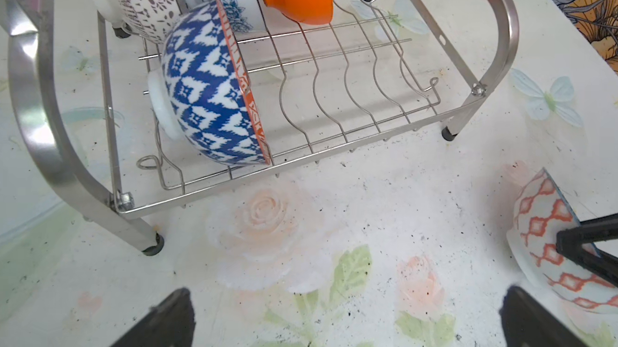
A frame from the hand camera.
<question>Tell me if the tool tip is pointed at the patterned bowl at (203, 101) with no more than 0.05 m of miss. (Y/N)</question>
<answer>N</answer>
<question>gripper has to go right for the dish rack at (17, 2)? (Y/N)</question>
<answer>N</answer>
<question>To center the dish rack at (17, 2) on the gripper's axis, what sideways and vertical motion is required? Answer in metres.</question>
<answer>left: 0.148 m, then up: 0.072 m</answer>
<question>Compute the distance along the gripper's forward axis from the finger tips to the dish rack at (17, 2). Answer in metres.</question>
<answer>around 0.091 m</answer>
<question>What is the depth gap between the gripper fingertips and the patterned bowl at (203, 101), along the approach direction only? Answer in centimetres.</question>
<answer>around 10.5 cm</answer>
